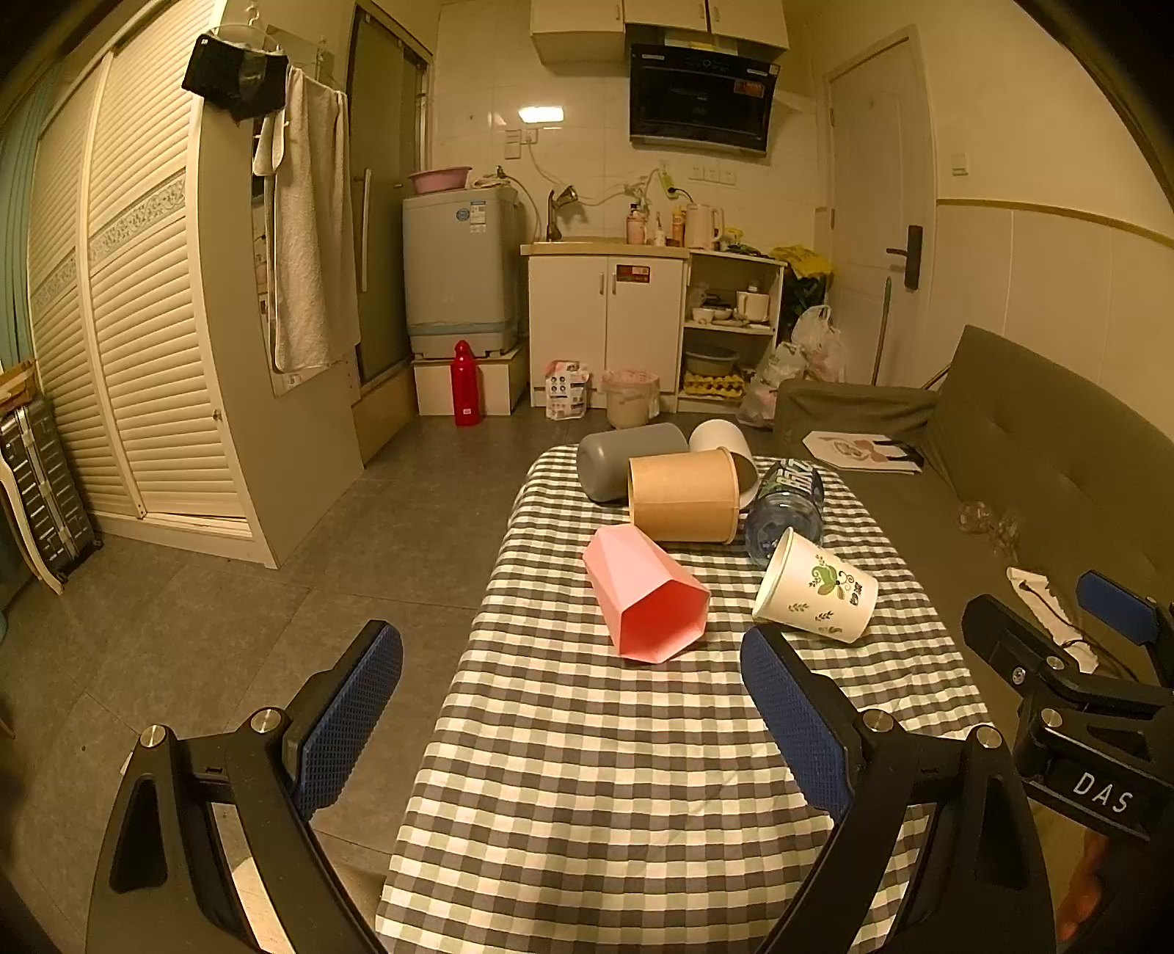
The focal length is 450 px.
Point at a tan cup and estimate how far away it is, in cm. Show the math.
Pixel: (679, 494)
Edge pixels: (629, 495), (739, 495)
Size in pixels = 739 − 629 = 110 px
True size ≈ 9.1 cm
Depth = focal length × true size / size in pixels = 450 × 9.1 / 110 = 37.2 cm
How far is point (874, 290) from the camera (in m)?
1.452
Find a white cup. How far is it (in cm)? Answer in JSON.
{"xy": [813, 591], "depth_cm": 26.9}
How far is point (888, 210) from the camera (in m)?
1.200
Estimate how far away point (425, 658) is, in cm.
89.7
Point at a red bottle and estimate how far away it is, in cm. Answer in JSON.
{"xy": [467, 395], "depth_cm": 194.5}
